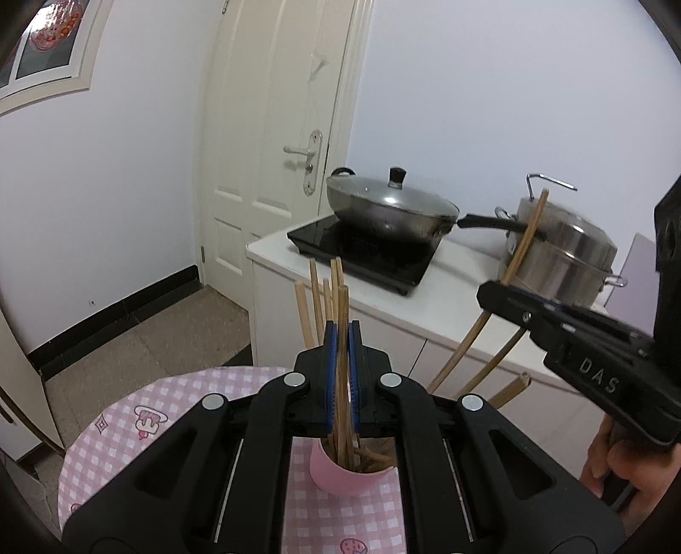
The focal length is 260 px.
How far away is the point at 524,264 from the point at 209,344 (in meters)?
1.352

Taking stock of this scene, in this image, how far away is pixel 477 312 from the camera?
18.01 inches

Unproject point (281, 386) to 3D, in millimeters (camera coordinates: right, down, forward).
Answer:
(-19, 39, 75)

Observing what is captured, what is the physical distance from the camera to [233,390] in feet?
1.008

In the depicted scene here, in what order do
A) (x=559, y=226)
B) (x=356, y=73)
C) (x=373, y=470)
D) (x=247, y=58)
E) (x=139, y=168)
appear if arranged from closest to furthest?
1. (x=373, y=470)
2. (x=559, y=226)
3. (x=356, y=73)
4. (x=247, y=58)
5. (x=139, y=168)

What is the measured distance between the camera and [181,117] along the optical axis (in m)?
1.094

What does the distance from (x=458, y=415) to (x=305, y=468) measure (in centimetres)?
26.5

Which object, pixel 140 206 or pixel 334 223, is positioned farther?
pixel 140 206

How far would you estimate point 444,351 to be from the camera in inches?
15.55

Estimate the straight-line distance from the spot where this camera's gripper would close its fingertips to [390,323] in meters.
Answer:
0.313

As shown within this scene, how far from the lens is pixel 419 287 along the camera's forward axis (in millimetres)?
510

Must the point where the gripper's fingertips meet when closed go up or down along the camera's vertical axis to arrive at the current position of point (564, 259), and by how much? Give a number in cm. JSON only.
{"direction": "up", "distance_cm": 4.1}

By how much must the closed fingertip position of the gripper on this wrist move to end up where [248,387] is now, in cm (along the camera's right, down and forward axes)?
(-13.0, 13.7, 18.8)

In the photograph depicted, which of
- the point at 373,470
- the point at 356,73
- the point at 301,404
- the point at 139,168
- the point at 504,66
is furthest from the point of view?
the point at 139,168

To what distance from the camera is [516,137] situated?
1.937ft

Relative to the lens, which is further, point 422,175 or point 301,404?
point 422,175

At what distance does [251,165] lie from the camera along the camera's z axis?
3.582ft

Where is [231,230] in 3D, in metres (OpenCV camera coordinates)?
(-0.587, -0.172, 1.303)

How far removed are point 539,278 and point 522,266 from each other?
0.044m

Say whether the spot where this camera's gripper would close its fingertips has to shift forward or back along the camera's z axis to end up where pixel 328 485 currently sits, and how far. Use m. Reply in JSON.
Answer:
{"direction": "forward", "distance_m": 0.061}

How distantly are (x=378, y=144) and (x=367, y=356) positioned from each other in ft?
2.744

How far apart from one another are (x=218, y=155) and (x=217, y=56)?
58.4 cm

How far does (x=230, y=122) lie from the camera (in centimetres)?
106.8

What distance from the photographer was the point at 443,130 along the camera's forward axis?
2.271 ft

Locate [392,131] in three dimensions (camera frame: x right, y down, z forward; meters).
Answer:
(0.160, -0.425, 0.766)

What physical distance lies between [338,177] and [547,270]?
0.515m

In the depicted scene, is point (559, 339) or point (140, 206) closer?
point (559, 339)
